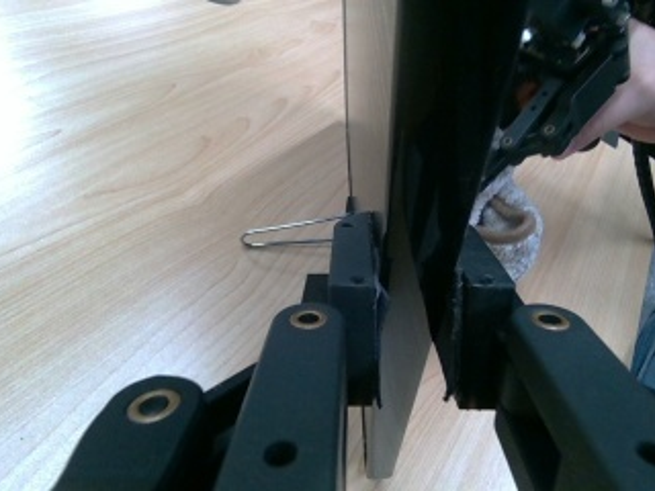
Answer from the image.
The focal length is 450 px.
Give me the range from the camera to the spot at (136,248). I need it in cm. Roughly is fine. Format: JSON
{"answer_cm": 27}
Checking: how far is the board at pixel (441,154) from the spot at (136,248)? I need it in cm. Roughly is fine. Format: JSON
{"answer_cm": 24}
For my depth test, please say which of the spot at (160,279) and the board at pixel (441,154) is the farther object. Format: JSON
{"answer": "spot at (160,279)"}
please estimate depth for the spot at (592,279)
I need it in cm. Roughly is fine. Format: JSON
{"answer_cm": 36}
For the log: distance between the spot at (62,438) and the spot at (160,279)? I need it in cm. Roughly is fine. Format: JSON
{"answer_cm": 9}
